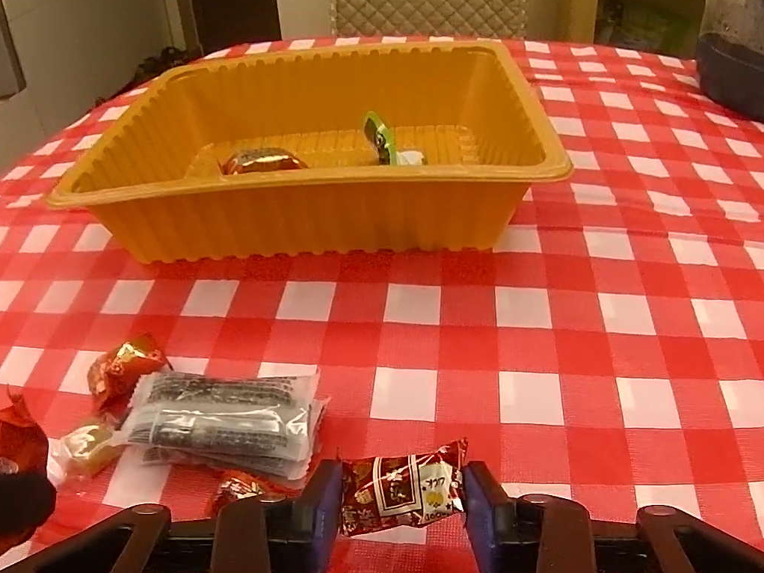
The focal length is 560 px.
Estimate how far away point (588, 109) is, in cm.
44.1
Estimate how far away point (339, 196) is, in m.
0.27
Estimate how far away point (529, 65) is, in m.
0.53
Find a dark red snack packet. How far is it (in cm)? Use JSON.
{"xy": [114, 375], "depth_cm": 23.6}
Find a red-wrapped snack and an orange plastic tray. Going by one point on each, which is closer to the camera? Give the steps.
Red-wrapped snack: pixel (413, 489), depth: about 13.8 cm
Orange plastic tray: pixel (463, 104), depth: about 40.5 cm
Depths: 13.8 < 40.5
Closer to the camera: red-wrapped snack
